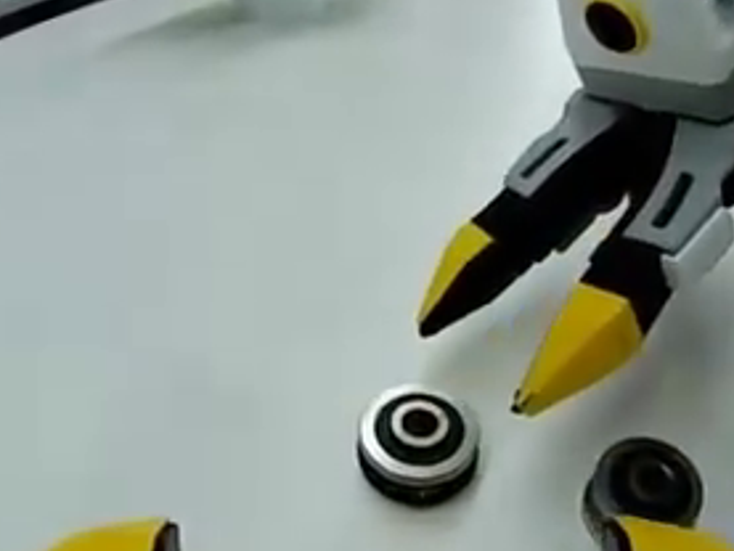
Q1. Give the depth of the surface at (x=536, y=488) relative to the camera.
A1. About 18.6 centimetres.

Q2. Give the depth of the surface at (x=663, y=72) relative to the camera.
A2. About 17.4 centimetres.

Q3. Give the depth of the surface at (x=9, y=438) relative to the camera.
A3. About 19.7 centimetres.

Q4. Give the depth of the surface at (x=430, y=449) relative to the camera.
A4. About 17.9 centimetres.

Q5. Give the depth of the surface at (x=136, y=382) relative to the camera.
A5. About 22.6 centimetres.

